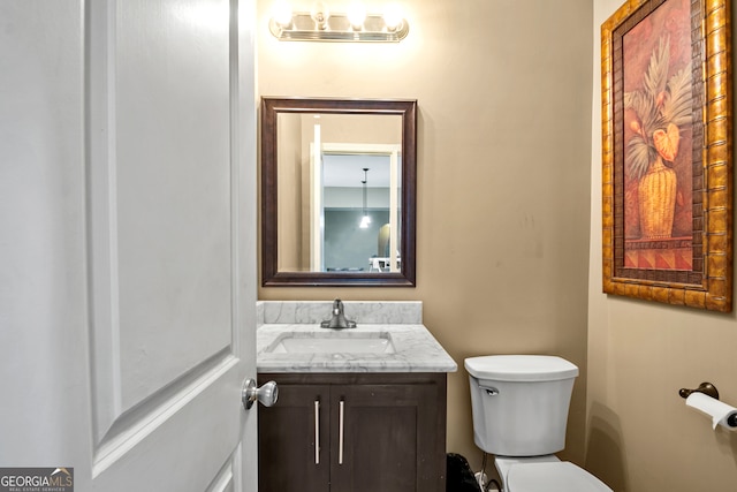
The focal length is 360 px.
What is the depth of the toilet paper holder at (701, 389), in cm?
111.7
